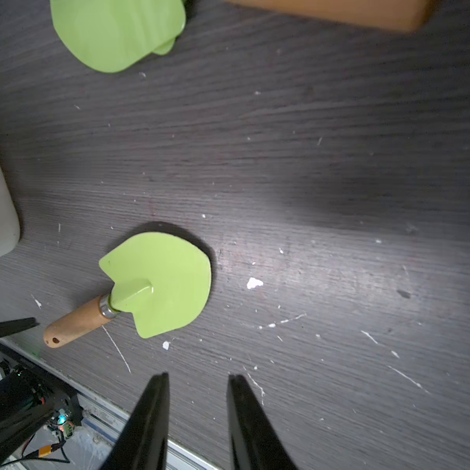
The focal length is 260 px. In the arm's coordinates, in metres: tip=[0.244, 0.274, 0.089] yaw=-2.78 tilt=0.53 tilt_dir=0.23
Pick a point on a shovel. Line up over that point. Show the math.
Shovel: pixel (158, 268)
Going straight down, the gripper lands at: (270, 283)
Offset right in the image ≈ -0.078 m
Offset up in the image ≈ -0.008 m, ignoring height (the point only appears above the landing spot because of the viewpoint)
Image right, in the arm's axes = (cos(yaw), sin(yaw)) = (cos(-2.78), sin(-2.78)) = (-0.935, -0.354)
Image up, in the arm's axes = (-sin(yaw), cos(yaw)) = (0.354, -0.935)
Move = offset right · image right + offset up · image up = -0.078 · (-0.935, -0.354) + (-0.008) · (0.354, -0.935) = (0.070, 0.035) m
New position = tip + move = (0.244, 0.274) + (0.070, 0.035) = (0.314, 0.309) m
Length of the move = √(0.070² + 0.035²) = 0.078 m
Lined up before the move (within 0.02 m)? 0.078 ≥ 0.02, so no
